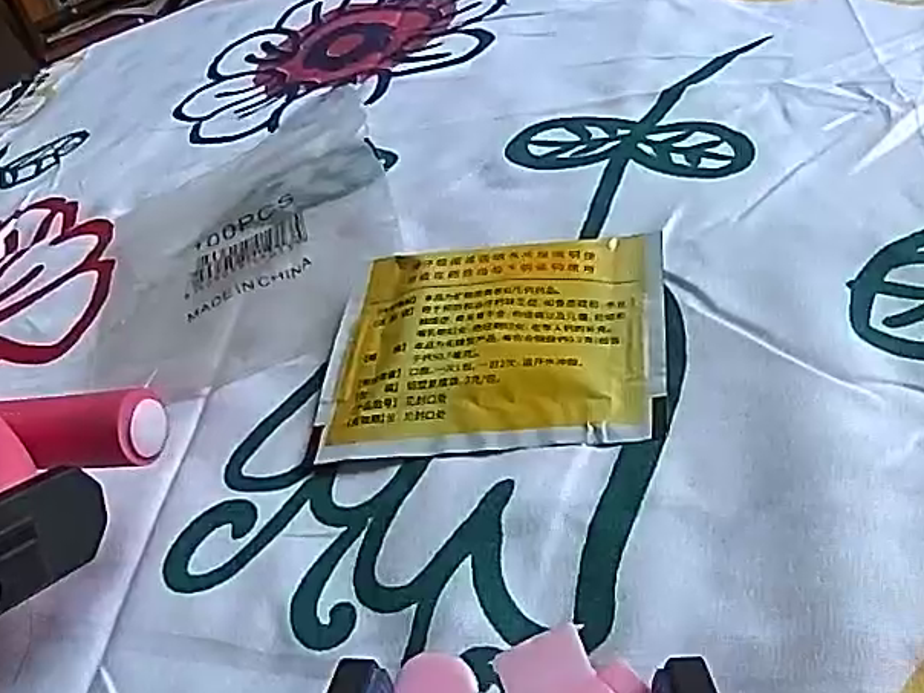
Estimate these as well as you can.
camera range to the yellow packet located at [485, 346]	19.3 centimeters
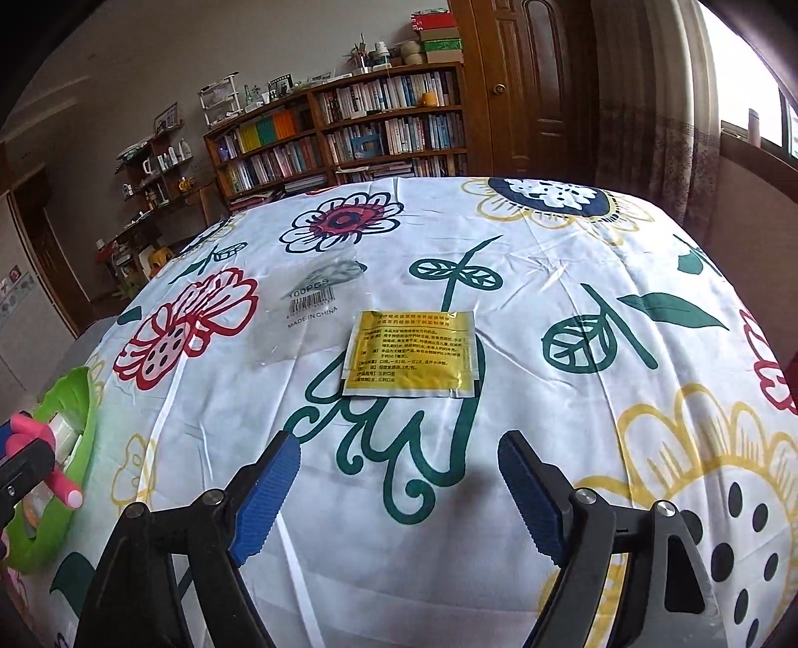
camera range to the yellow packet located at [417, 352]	16.7 centimeters
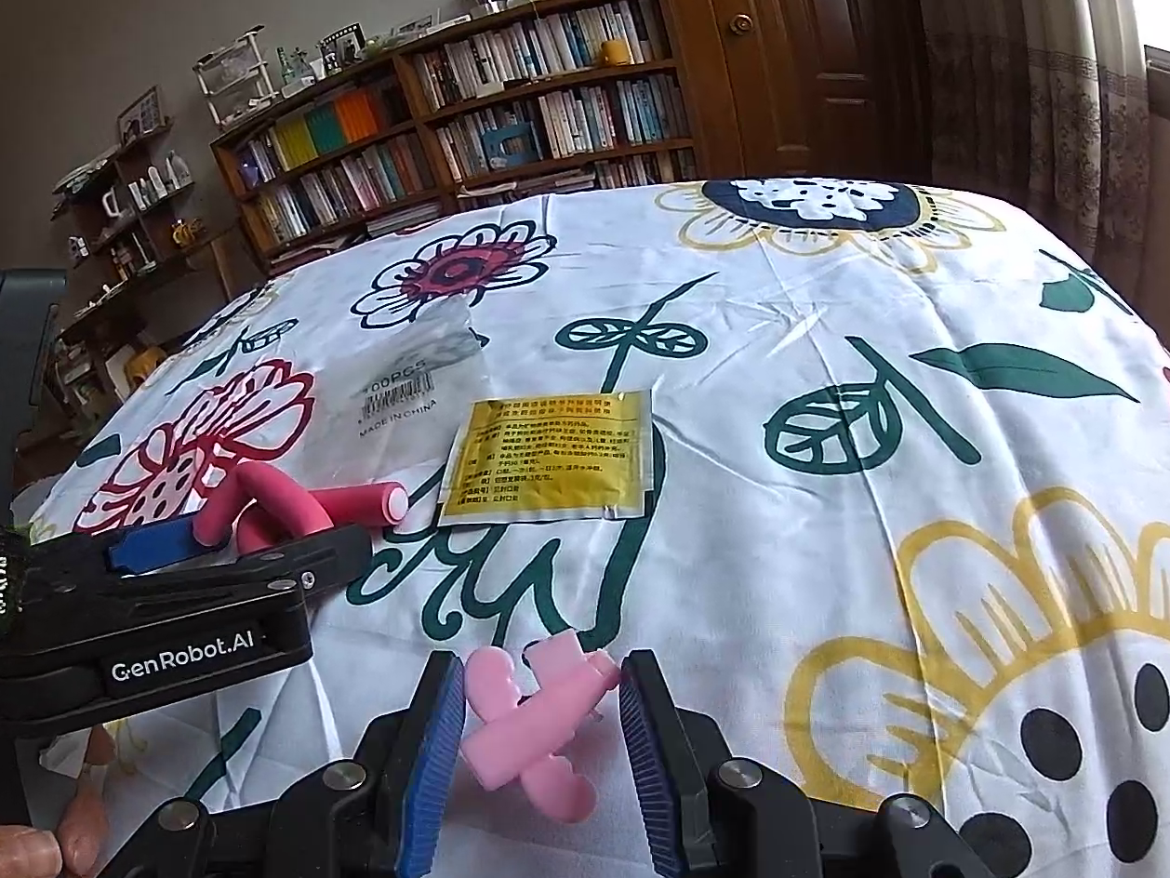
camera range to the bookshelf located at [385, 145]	153.7 centimeters
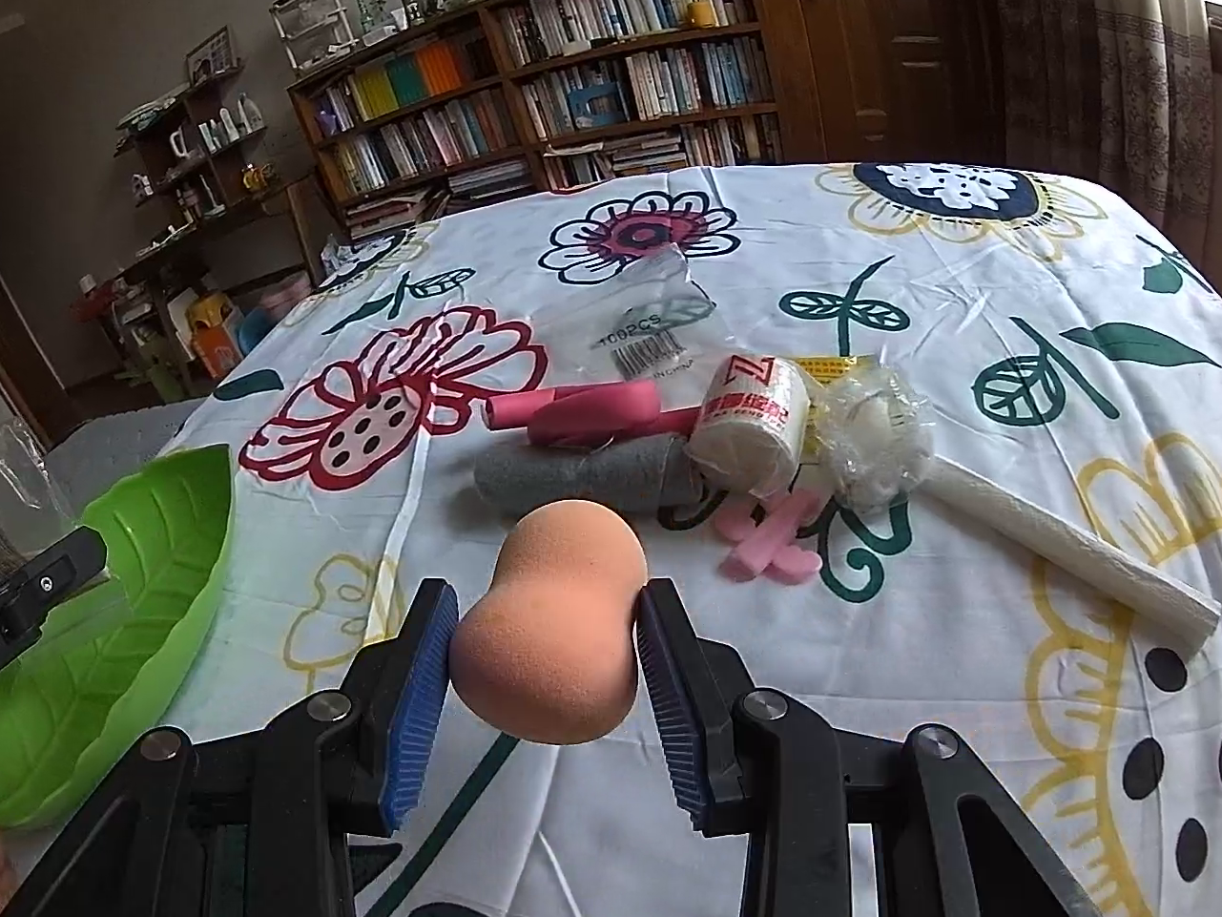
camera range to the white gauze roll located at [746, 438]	18.3 centimeters
